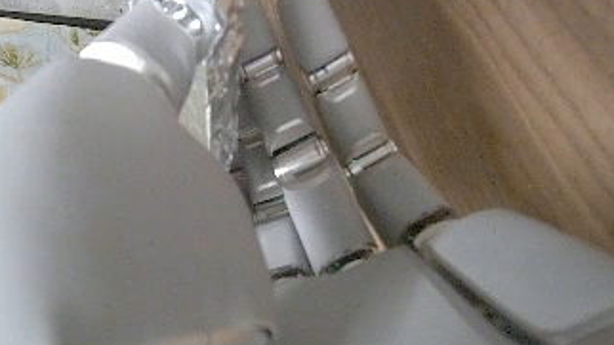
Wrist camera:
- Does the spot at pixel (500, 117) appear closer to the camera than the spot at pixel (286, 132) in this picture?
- no
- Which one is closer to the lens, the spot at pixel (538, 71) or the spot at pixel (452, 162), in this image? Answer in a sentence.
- In this photo, of the spot at pixel (538, 71) and the spot at pixel (452, 162), the one closer to the camera is the spot at pixel (538, 71).
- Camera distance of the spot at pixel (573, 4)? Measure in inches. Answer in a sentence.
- The spot at pixel (573, 4) has a depth from the camera of 7.6 inches.
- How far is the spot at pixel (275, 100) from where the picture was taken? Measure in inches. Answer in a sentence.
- From the viewpoint of this photo, the spot at pixel (275, 100) is 4.7 inches away.
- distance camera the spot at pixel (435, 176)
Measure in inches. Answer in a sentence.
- The estimated depth of the spot at pixel (435, 176) from the camera is 9.5 inches.
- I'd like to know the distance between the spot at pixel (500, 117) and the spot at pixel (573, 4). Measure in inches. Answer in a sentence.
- A string stretched from the spot at pixel (500, 117) to the spot at pixel (573, 4) would measure 1.9 inches.
